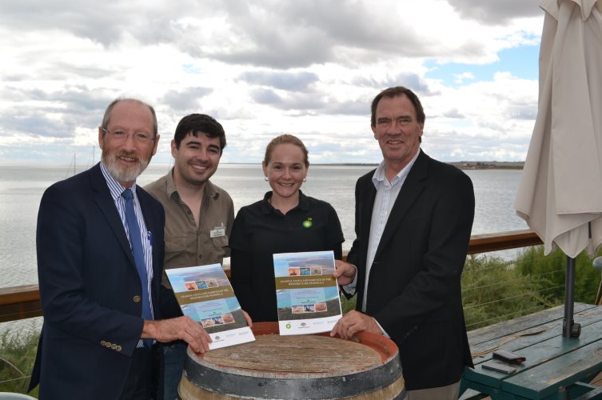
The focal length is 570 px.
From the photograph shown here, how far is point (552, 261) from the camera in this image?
7876mm

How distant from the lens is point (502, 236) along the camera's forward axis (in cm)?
517

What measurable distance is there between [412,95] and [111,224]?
1635 mm

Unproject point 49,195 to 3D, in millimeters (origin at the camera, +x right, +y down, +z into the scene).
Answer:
(-925, -16, 2076)

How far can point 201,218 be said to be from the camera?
9.58 ft

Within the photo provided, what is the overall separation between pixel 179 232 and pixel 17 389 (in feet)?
7.76

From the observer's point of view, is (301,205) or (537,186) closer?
(301,205)

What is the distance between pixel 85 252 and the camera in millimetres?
2112

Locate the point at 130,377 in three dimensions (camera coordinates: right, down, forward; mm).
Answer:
(-693, 721, 2294)

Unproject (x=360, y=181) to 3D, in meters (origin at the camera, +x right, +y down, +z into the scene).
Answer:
(0.32, -0.10, 3.07)

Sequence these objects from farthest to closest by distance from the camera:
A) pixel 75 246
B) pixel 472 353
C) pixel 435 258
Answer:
pixel 472 353 → pixel 435 258 → pixel 75 246

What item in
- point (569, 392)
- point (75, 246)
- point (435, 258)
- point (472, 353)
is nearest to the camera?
point (75, 246)

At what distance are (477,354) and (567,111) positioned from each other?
1.48 metres

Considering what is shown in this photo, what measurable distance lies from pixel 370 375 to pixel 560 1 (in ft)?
8.58

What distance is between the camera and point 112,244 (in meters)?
2.16

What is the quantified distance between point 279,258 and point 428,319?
79cm

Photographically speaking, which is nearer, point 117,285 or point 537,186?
point 117,285

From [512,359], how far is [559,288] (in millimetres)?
5022

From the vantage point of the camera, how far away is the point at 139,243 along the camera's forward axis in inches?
91.6

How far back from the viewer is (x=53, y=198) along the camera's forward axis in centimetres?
209

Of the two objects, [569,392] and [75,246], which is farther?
[569,392]

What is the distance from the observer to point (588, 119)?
3.17 meters

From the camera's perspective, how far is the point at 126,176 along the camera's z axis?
2337mm
